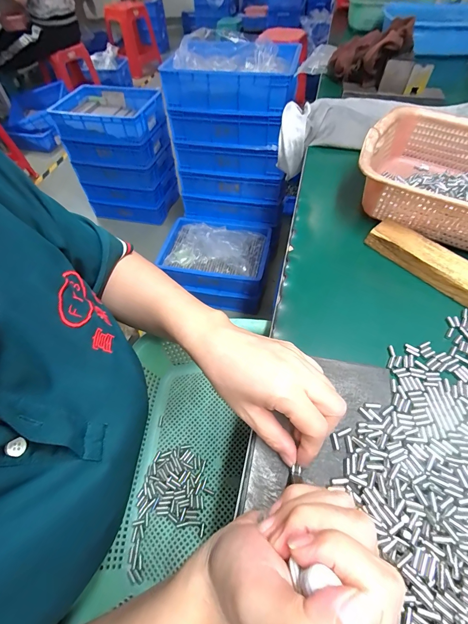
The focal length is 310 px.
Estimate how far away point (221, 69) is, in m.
0.936
